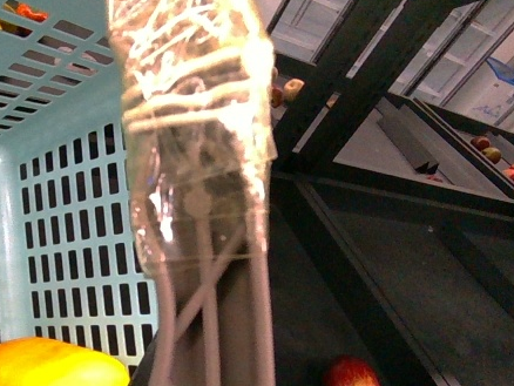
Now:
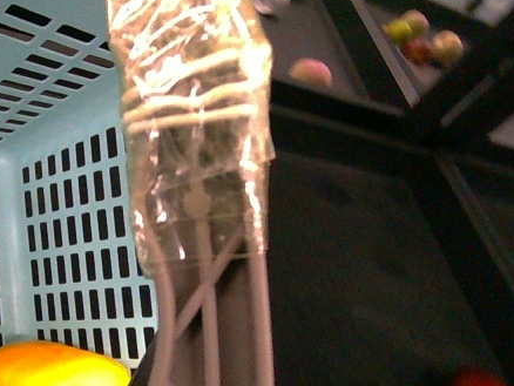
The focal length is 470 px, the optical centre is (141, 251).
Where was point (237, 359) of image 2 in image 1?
on the gripper
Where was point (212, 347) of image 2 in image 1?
on the gripper
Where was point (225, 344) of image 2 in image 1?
on the gripper
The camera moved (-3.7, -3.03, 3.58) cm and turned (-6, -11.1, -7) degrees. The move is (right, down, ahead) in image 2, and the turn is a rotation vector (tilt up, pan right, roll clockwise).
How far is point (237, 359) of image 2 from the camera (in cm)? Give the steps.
Same point in image 1: it moves with the camera, so can't triangulate
Depth by eye ~ 6.6 cm
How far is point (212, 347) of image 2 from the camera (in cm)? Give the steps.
Same point in image 1: it moves with the camera, so can't triangulate
Depth by eye ~ 6.7 cm
